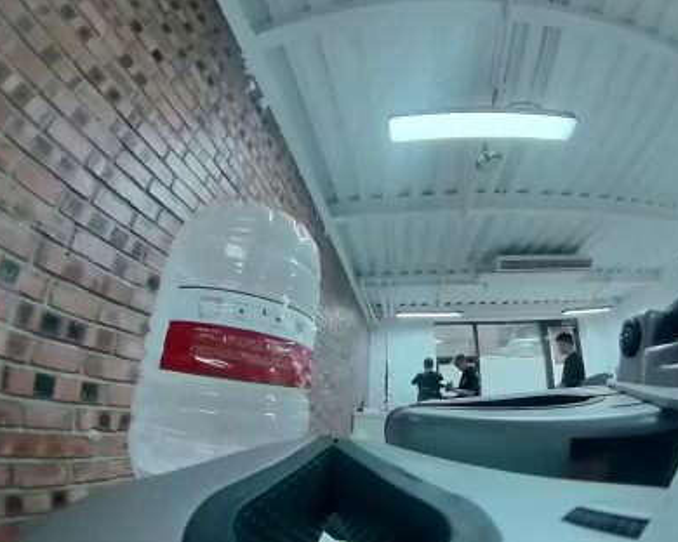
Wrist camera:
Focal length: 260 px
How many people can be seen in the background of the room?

Three

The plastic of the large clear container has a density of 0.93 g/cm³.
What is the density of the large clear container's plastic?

0.93 g/cm³

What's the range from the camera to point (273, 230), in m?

~0.34 meters

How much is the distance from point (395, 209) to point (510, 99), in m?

~1.35 meters

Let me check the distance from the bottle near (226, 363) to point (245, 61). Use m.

~1.43 meters

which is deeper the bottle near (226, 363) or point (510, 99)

point (510, 99)

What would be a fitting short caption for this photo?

Large plastic bottle beside a brick wall

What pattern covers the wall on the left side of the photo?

Rows of bricks

